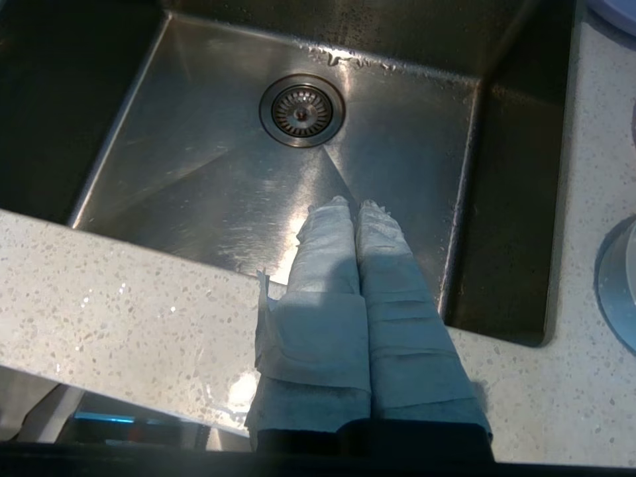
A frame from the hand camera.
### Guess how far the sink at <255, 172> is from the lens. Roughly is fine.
about 22in

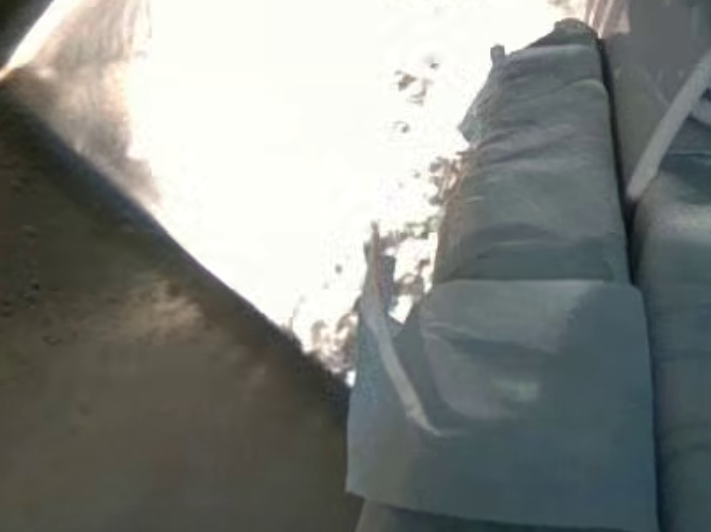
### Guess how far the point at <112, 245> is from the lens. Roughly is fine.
about 19in

